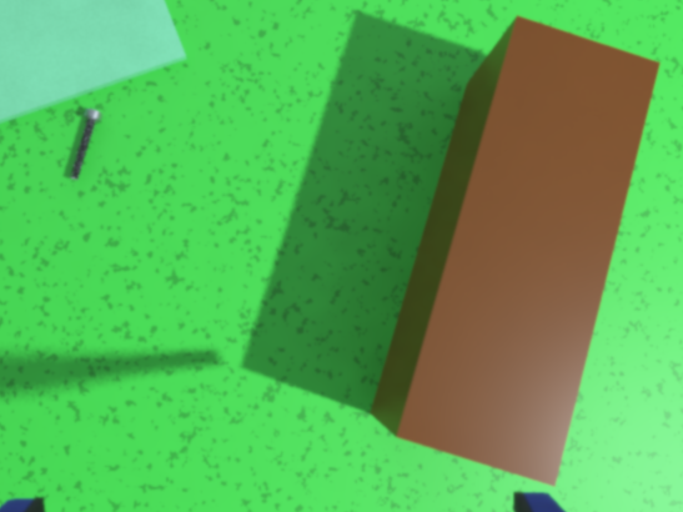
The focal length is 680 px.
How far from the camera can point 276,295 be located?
8.68 inches

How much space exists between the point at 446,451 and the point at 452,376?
0.018 meters

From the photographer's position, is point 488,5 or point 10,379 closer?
point 10,379

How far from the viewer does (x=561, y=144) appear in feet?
0.593

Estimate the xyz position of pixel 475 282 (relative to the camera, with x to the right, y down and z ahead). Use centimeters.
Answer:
(3.4, 0.7, 17.5)

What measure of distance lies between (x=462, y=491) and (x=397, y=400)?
0.189 feet

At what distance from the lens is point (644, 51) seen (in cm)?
24.2

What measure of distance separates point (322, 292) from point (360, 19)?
9.6cm

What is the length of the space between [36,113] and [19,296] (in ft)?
0.197

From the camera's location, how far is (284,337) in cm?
21.9

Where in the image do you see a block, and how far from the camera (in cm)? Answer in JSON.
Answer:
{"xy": [517, 251], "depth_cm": 17.6}

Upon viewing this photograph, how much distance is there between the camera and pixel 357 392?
219 millimetres

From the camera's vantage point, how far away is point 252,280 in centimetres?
22.0

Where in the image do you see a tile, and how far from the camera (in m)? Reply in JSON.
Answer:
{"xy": [41, 20], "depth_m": 0.221}

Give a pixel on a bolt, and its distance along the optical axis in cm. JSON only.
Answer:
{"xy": [85, 140], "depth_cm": 21.7}

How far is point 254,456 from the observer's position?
0.214m

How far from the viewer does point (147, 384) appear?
0.214 metres

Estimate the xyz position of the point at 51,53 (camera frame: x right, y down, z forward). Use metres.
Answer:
(-0.095, -0.067, 0.220)
